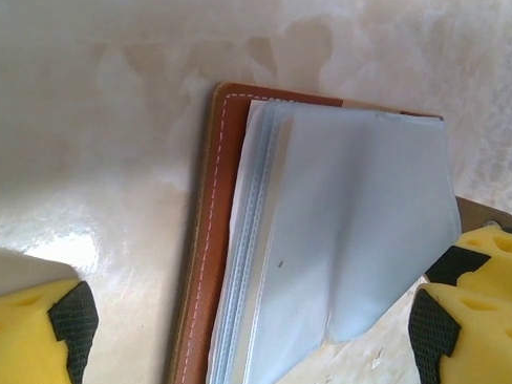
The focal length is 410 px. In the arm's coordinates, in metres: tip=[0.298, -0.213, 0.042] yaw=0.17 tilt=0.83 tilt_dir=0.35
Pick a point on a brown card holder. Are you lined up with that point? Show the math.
Brown card holder: pixel (231, 98)
Going straight down, the gripper lands at: (174, 254)
Offset right in the picture ≈ 0.016 m
Offset up in the picture ≈ 0.042 m
Picture right, in the arm's axes = (cos(yaw), sin(yaw)) = (cos(0.17), sin(0.17)) = (0.986, 0.169)
Picture up, in the arm's axes = (-sin(yaw), cos(yaw)) = (-0.169, 0.986)
Move = offset right × picture right + offset up × picture up = 0.016 × (0.986, 0.169) + 0.042 × (-0.169, 0.986) = (0.009, 0.044) m
Target = tip + move = (0.298, -0.213) + (0.009, 0.044) = (0.307, -0.169) m
Length of the move = √(0.009² + 0.044²) = 0.045 m
Lined up (within 0.02 m)? 0.045 ≥ 0.02, so no
